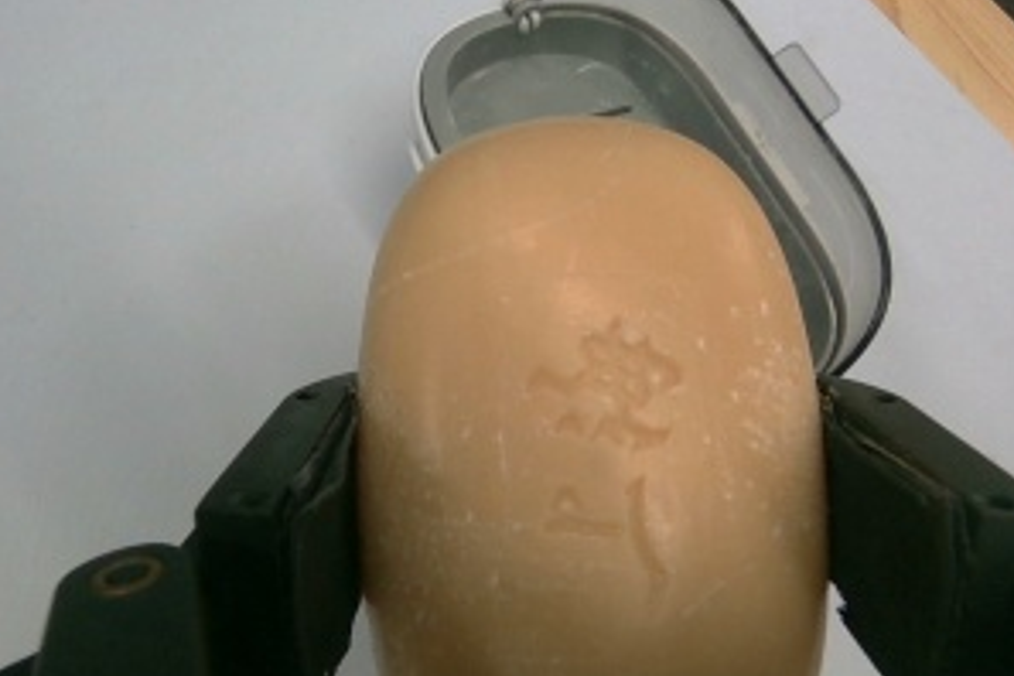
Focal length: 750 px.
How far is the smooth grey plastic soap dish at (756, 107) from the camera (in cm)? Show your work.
Actual size ~ 11.8 cm
Opposite edges: (465, 24), (883, 234)
Apparent size = sqrt((883 - 465)**2 + (234 - 24)**2) = 468 px
Depth = focal length * actual size / apparent size = 750 * 11.8 / 468 = 18.9 cm
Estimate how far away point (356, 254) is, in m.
0.222
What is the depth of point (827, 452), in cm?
8.8
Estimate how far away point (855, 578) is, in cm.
8.3
